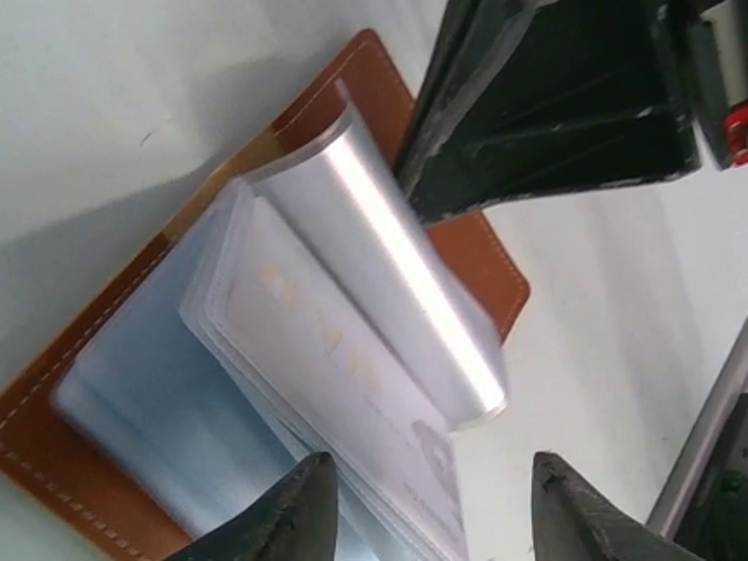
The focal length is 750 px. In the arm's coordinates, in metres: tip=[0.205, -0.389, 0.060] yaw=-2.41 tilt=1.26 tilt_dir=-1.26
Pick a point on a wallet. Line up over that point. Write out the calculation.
Wallet: pixel (35, 447)
Spot straight below the gripper: (385, 470)
Offset right in the image ≈ -0.054 m
Offset up in the image ≈ 0.004 m
Image right, in the arm's axes = (cos(yaw), sin(yaw)) = (cos(-2.41), sin(-2.41)) = (-0.744, -0.668)
Image up, in the arm's axes = (-sin(yaw), cos(yaw)) = (0.668, -0.744)
Move = offset right × image right + offset up × image up = -0.054 × (-0.744, -0.668) + 0.004 × (0.668, -0.744) = (0.043, 0.033) m
New position = tip + move = (0.205, -0.389) + (0.043, 0.033) = (0.248, -0.356) m
Length of the move = √(0.043² + 0.033²) = 0.054 m
Lined up already (within 0.02 m)? 0.054 ≥ 0.02, so no
